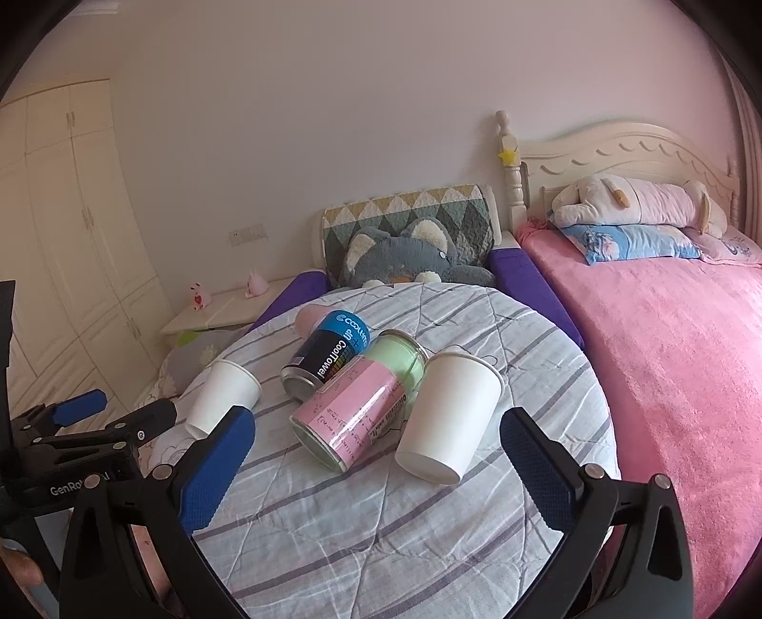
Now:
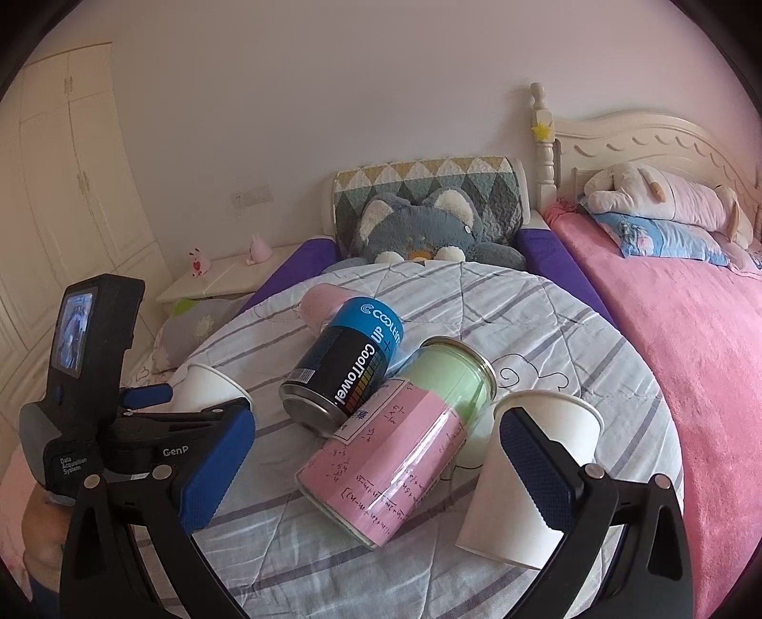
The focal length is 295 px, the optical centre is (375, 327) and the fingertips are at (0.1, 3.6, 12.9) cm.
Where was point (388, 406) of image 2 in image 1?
[349, 371]
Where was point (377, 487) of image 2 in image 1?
[342, 419]
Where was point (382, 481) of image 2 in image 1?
[346, 416]
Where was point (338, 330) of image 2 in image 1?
[320, 332]
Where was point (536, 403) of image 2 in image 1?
[444, 361]
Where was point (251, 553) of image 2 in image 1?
[257, 492]
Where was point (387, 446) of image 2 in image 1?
[348, 393]
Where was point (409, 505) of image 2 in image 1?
[364, 434]
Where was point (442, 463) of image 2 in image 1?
[386, 407]
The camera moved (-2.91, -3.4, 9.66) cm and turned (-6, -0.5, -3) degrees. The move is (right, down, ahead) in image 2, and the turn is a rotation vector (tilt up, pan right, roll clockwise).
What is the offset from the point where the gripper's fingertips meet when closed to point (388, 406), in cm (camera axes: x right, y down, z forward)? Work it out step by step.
In image 1: (349, 371)
Lens distortion: small
Without the rotation = (349, 371) rotated by (6, 0.5, 3) degrees = (350, 338)
Parallax in y = 338 − 406 = -68 px
Pixels from centre = 338 − 327 = 11 px
Depth = (focal length × move down − pixels from centre × move ahead) ÷ parallax = (295 × (-3.4) − 11 × 9.66) ÷ (-68) = (-1003 − 106.26) ÷ (-68) = -1109.26 ÷ (-68) = 16.3 cm
Right of the camera = (x − centre x) × depth ÷ focal length = (388 − 375) × 16.3 ÷ 295 = 0.7 cm
Down from the camera = (y − centre y) × depth ÷ focal length = (406 − 327) × 16.3 ÷ 295 = 4.4 cm
Offset = (right, down, depth) − fingertips = (0.7, 4.4, 16.3) − (0.1, 3.6, 12.9) = (0.6, 0.8, 3.4) cm
Would the fingertips close on that exact spot? no
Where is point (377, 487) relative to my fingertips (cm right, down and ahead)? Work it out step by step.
In image 1: (342, 419)
Lens distortion: too large to triangulate
Depth by eye ≈ 13.0 cm
Right of the camera ≈ 0.1 cm
Down from the camera ≈ 7.9 cm
Offset = (right, down, depth) − fingertips = (0.1, 7.9, 13.0) − (0.1, 3.6, 12.9) = (0.0, 4.3, 0.1) cm
Would the fingertips close on that exact spot? no
